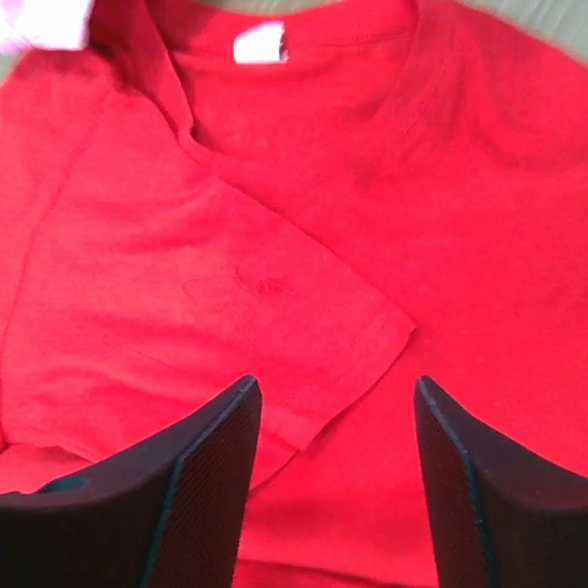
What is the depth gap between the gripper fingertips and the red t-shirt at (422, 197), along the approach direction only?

127 millimetres

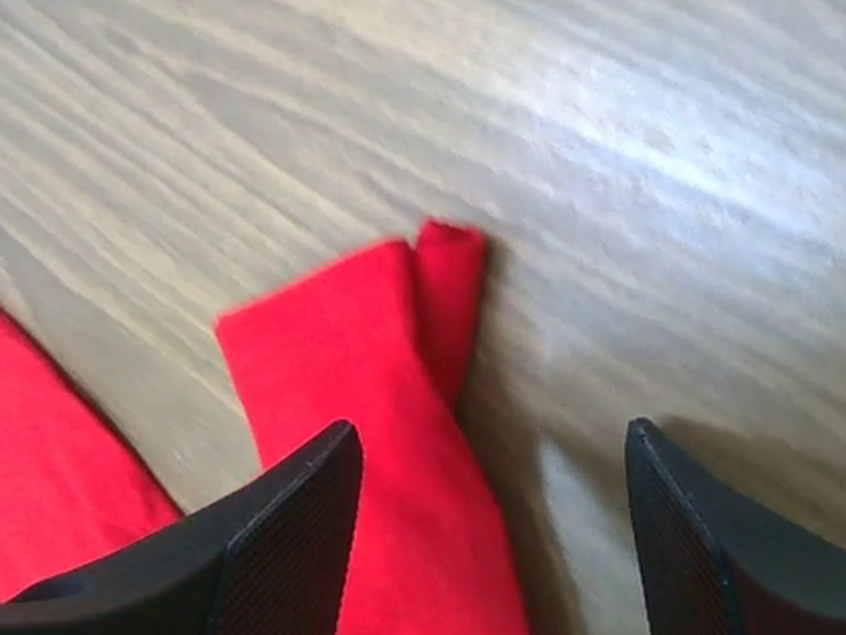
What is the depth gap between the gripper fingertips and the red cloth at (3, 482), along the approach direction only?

69 millimetres

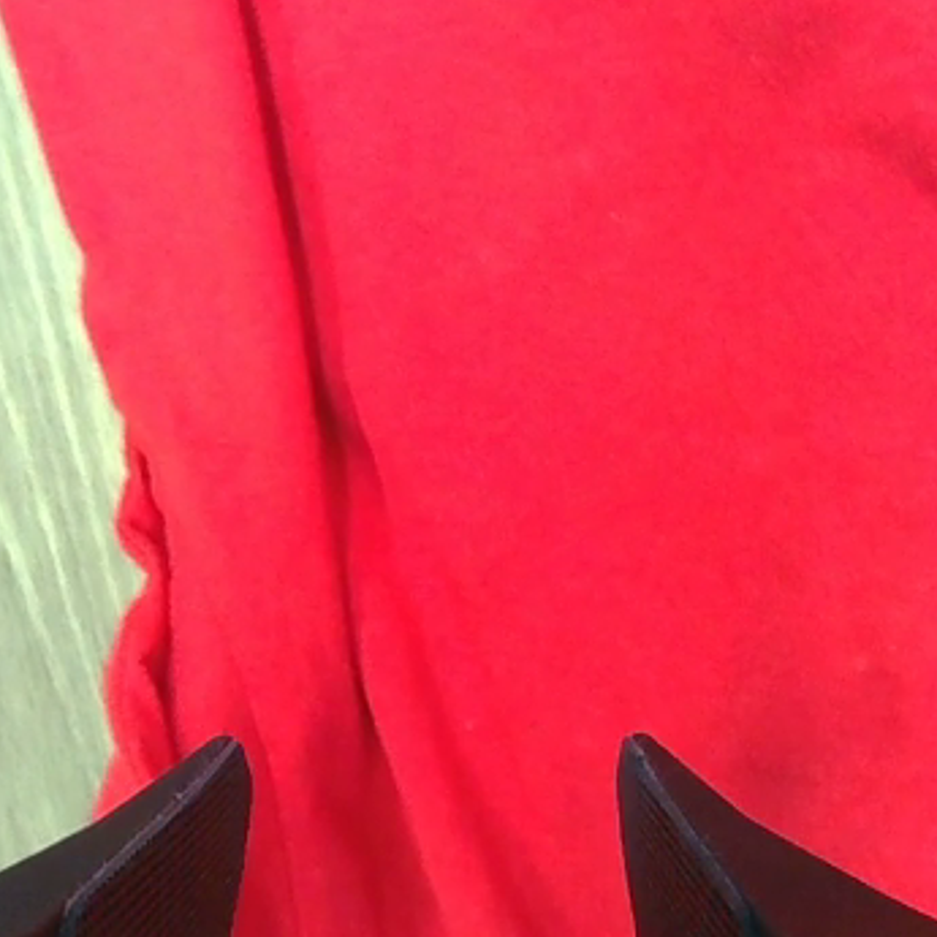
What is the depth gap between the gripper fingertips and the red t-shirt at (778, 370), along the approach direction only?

61 millimetres

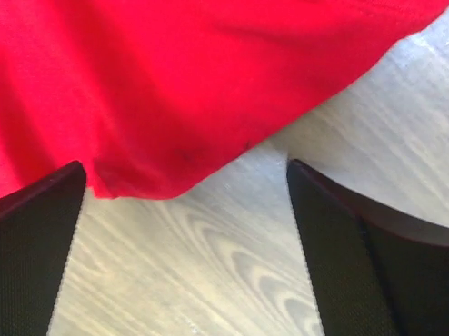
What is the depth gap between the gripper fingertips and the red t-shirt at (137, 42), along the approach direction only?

31 millimetres

